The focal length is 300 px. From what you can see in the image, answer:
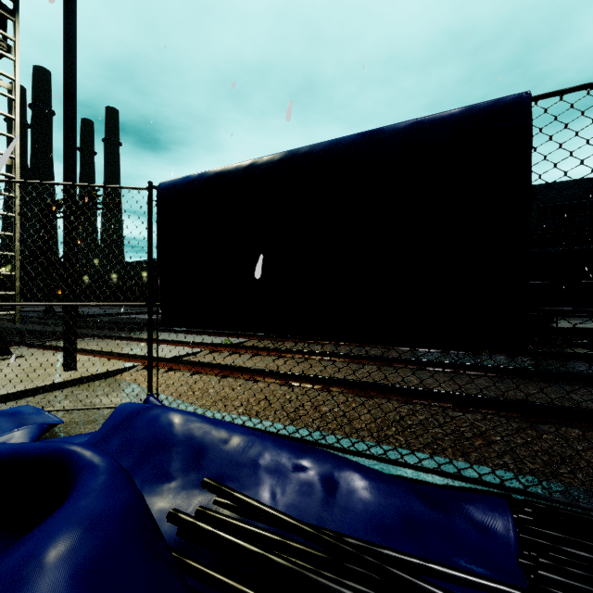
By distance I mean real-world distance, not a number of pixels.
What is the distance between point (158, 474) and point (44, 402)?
3.55 metres

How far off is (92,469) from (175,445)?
91cm

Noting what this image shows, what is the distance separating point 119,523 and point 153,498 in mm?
998

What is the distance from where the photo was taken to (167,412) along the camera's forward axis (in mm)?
3039

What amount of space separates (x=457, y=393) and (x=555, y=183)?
44.4 m

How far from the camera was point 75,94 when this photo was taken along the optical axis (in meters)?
6.11

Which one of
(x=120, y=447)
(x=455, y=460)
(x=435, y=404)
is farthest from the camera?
(x=435, y=404)

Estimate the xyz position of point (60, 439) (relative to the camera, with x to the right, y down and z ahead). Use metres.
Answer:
(-2.67, 1.62, 3.36)

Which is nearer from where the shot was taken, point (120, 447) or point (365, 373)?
point (120, 447)

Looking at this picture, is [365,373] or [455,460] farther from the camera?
[365,373]

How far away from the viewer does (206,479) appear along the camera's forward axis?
2227mm

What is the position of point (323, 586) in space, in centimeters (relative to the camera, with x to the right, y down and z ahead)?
(13, 141, 145)

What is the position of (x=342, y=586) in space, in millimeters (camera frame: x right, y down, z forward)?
(221, 1400, 1429)

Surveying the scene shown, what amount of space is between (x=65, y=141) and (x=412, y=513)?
821cm

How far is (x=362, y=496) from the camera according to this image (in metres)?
2.20

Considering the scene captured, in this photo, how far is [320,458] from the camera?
98.7 inches

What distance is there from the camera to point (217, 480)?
7.89 ft

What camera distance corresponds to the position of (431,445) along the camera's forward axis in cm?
319

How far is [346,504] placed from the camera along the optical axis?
85.1 inches

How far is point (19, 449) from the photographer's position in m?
2.03

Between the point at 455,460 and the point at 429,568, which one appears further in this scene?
the point at 455,460

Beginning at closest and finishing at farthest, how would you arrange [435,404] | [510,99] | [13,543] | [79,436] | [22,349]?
[13,543], [510,99], [79,436], [435,404], [22,349]

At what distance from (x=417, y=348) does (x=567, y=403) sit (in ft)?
13.0
